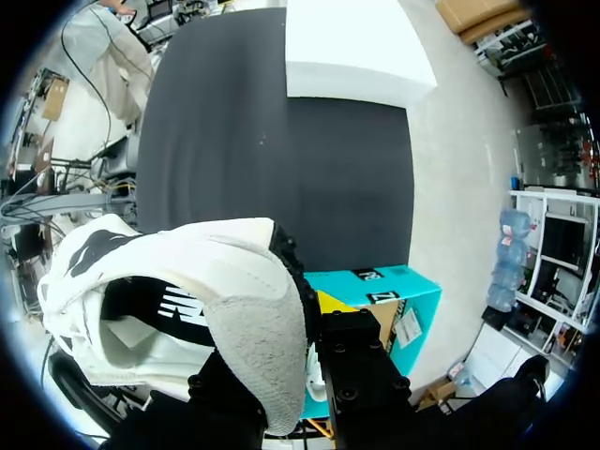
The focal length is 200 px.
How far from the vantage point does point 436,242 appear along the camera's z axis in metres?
0.467

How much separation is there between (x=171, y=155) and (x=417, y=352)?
2.445 ft

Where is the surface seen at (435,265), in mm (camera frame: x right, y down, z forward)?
(394, 131, 479)

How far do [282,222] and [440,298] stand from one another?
0.366m

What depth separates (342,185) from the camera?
42.1 cm

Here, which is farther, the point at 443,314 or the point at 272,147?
the point at 443,314

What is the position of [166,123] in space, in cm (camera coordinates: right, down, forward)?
(-34.1, -24.7, 37.0)

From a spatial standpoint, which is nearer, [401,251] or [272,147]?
[272,147]

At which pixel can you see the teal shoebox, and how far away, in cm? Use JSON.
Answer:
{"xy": [383, 290], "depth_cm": 32.6}

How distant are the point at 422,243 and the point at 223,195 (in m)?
0.503

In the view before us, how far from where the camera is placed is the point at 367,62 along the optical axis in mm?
254

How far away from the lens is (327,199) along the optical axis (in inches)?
16.62

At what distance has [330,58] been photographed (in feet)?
0.819

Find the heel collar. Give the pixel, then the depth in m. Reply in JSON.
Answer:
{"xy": [253, 318], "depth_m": 0.063}

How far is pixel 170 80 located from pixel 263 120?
0.331 m

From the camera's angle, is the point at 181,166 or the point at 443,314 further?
the point at 443,314

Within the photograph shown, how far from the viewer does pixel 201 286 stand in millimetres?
65

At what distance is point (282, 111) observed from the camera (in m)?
0.392

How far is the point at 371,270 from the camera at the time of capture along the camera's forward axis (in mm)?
430
